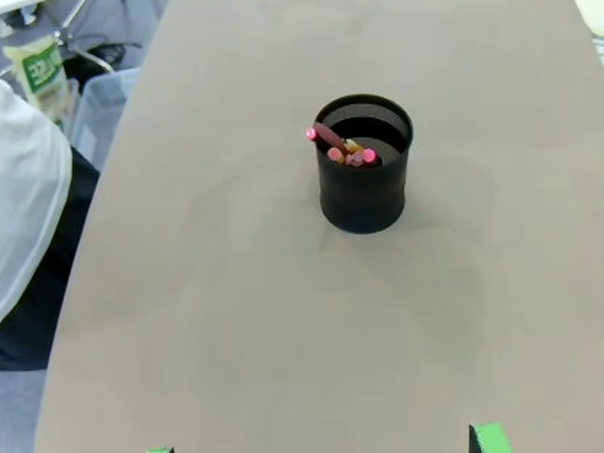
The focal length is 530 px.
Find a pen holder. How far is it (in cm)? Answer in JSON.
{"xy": [361, 197], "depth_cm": 43.4}
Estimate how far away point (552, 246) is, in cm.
46.8
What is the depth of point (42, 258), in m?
0.68
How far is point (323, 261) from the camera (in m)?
0.48
